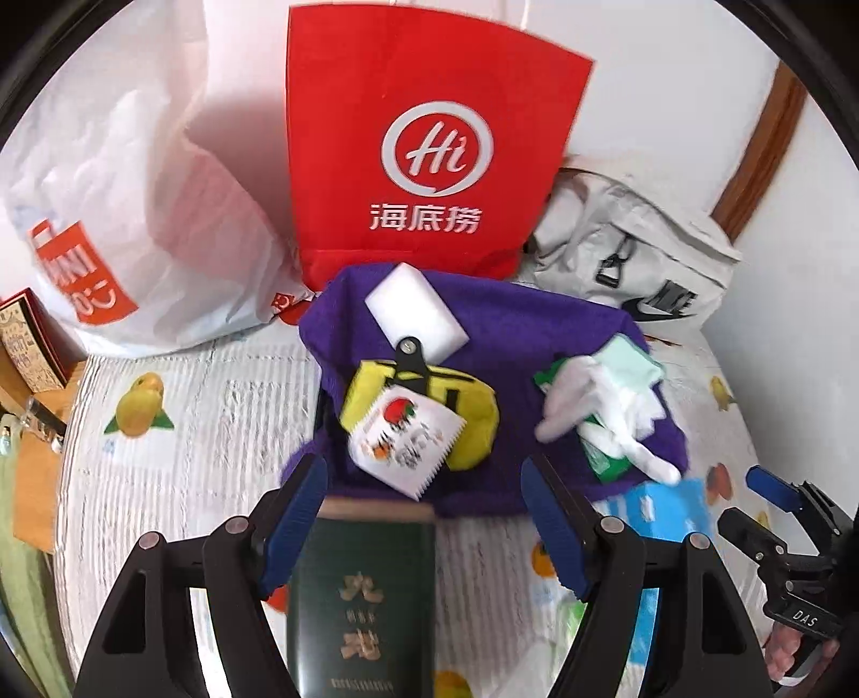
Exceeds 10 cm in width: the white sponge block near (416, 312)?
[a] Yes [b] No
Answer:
b
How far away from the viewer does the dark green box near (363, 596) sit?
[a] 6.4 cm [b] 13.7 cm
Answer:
b
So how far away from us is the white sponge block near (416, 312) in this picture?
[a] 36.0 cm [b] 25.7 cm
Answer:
b
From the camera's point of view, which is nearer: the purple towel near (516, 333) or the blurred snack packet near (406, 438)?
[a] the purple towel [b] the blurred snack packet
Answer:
b
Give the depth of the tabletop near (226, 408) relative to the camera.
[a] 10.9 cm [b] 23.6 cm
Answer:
b
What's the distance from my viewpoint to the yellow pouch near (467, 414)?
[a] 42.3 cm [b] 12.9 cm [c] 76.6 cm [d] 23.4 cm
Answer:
d
